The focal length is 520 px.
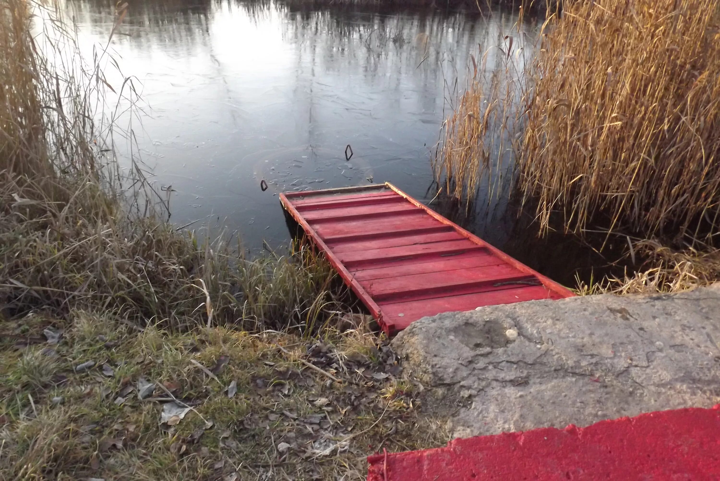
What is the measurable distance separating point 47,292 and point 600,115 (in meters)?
3.03

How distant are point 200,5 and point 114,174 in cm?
781

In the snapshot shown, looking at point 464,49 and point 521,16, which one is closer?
point 521,16

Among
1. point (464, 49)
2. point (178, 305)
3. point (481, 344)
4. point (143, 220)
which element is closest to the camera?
point (481, 344)

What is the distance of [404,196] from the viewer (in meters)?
3.74

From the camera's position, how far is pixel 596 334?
1765 mm

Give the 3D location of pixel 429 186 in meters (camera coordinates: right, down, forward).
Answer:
(0.59, -0.45, 4.38)

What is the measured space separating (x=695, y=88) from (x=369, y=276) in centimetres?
197

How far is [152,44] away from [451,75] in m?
4.37

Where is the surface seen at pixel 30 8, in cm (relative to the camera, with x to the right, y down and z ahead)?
(-171, -121, 271)

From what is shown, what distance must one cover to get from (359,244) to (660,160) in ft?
6.08

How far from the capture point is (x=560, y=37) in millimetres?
3336

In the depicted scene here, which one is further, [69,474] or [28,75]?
[28,75]

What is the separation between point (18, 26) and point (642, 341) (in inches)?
116

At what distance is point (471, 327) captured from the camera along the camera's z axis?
5.92 ft

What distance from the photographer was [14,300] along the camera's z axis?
195 centimetres

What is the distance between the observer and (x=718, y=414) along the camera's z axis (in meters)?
1.43

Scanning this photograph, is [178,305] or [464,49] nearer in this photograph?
[178,305]

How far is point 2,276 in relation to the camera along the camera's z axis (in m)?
2.00

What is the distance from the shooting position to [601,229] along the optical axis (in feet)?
11.8

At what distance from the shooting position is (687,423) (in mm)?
1405

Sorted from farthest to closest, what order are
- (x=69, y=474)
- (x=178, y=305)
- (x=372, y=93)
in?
(x=372, y=93) → (x=178, y=305) → (x=69, y=474)

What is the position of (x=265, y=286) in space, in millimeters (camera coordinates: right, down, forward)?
(-449, 220, 2465)
